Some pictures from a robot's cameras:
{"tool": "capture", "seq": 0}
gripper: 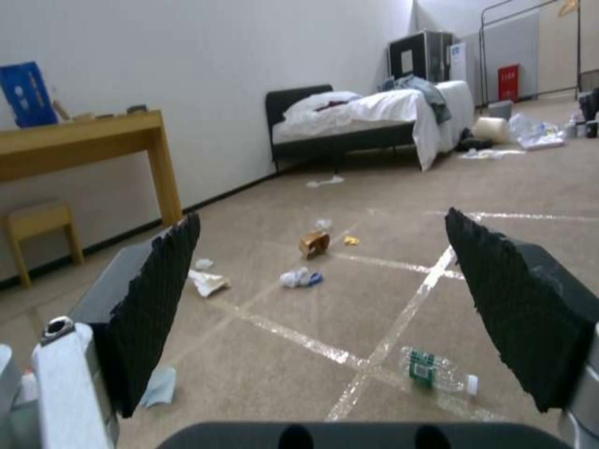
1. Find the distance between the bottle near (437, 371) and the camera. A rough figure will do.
0.7 m
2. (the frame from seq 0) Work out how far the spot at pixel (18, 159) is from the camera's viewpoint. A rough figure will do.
2.1 m
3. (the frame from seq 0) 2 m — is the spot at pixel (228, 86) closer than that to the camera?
no
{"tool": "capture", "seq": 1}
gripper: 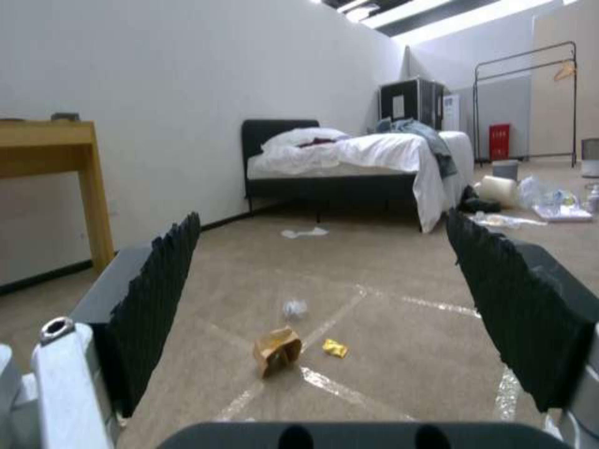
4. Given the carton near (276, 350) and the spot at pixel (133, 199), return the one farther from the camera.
the spot at pixel (133, 199)
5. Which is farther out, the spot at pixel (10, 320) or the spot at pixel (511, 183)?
the spot at pixel (511, 183)
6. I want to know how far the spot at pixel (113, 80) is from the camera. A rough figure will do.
2.4 m
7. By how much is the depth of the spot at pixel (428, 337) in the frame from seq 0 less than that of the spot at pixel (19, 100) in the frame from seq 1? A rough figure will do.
1.1 m
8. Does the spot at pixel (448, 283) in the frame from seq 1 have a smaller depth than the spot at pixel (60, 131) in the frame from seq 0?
yes
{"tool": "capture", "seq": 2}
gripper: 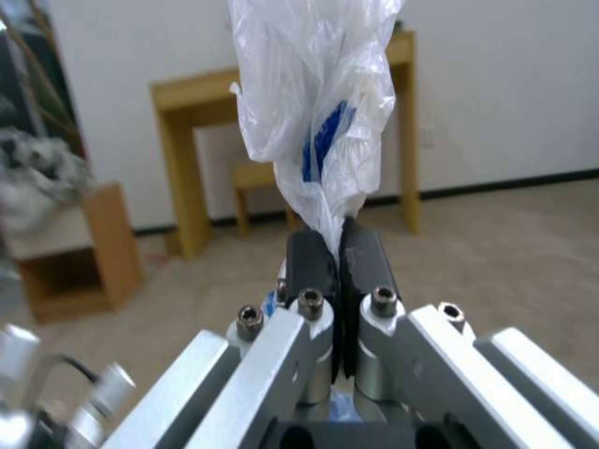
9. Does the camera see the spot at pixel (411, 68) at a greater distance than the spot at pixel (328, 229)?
yes
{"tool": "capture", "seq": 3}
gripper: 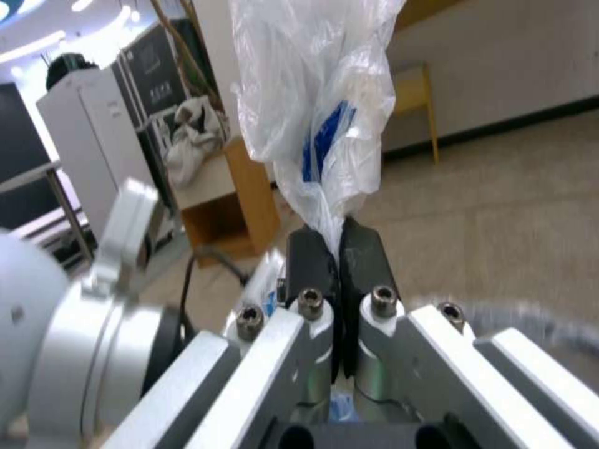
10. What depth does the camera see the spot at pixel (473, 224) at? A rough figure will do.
1.1 m
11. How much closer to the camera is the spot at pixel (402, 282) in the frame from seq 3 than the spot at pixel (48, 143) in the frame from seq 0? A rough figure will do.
1.1 m
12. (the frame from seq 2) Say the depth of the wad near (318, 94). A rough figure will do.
0.1 m
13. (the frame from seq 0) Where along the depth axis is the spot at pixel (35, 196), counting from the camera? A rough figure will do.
2.3 m
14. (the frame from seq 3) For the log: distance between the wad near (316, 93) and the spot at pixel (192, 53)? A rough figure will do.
3.2 m
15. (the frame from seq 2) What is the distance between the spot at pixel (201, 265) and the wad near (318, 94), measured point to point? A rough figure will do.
1.9 m
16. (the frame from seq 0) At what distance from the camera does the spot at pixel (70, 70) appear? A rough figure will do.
2.5 m
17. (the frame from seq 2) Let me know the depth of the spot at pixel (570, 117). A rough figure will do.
1.8 m
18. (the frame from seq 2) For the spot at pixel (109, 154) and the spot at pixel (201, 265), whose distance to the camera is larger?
the spot at pixel (109, 154)
